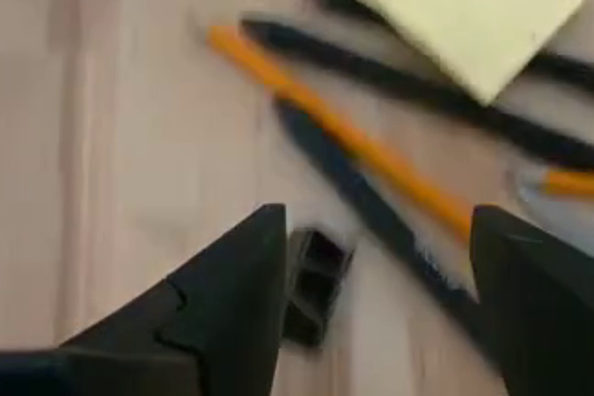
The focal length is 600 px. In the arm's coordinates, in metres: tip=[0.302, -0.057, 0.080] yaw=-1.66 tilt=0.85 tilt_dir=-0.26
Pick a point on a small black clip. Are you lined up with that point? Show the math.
Small black clip: pixel (316, 285)
Spot straight below the gripper: (310, 316)
Error right in the image ≈ 0.002 m
Error up in the image ≈ 0.009 m
Image right, in the arm's axes = (cos(yaw), sin(yaw)) = (cos(-1.66), sin(-1.66)) = (-0.089, -0.996)
Image up, in the arm's axes = (-sin(yaw), cos(yaw)) = (0.996, -0.089)
Move = error right × image right + error up × image up = 0.002 × (-0.089, -0.996) + 0.009 × (0.996, -0.089) = (0.009, -0.003) m
Target = tip + move = (0.302, -0.057) + (0.009, -0.003) = (0.311, -0.060) m
Distance to move = √(0.009² + (-0.003)²) = 0.009 m
Lined up (within 0.02 m)? 0.009 < 0.02, so yes
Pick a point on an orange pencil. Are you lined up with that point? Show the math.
Orange pencil: pixel (341, 131)
Spot straight below the gripper: (310, 316)
Error right in the image ≈ 0.010 m
Error up in the image ≈ 0.063 m
Image right, in the arm's axes = (cos(yaw), sin(yaw)) = (cos(-1.66), sin(-1.66)) = (-0.089, -0.996)
Image up, in the arm's axes = (-sin(yaw), cos(yaw)) = (0.996, -0.089)
Move = error right × image right + error up × image up = 0.010 × (-0.089, -0.996) + 0.063 × (0.996, -0.089) = (0.062, -0.016) m
Target = tip + move = (0.302, -0.057) + (0.062, -0.016) = (0.364, -0.073) m
Distance to move = √(0.062² + (-0.016)²) = 0.064 m
Lined up (within 0.02 m)? 0.064 ≥ 0.02, so no
